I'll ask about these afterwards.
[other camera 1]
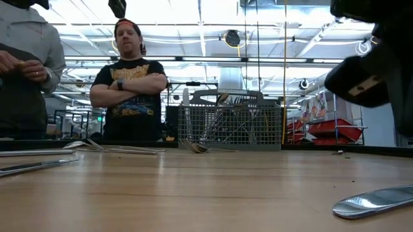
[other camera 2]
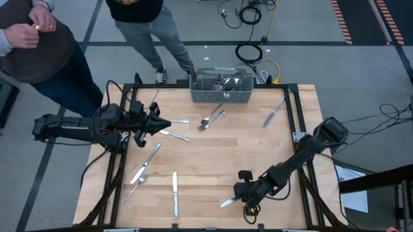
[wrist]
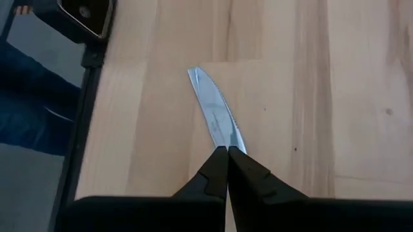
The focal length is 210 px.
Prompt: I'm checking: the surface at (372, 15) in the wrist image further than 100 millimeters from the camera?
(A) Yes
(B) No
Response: A

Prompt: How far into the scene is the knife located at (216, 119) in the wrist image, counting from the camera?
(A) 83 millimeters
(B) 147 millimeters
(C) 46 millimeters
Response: B

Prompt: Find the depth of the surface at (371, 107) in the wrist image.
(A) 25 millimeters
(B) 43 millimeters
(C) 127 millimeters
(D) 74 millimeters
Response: C

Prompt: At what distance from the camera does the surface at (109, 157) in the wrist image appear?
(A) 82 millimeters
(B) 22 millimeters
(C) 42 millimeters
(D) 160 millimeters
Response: D

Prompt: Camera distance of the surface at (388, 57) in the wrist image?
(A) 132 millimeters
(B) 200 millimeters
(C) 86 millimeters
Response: A

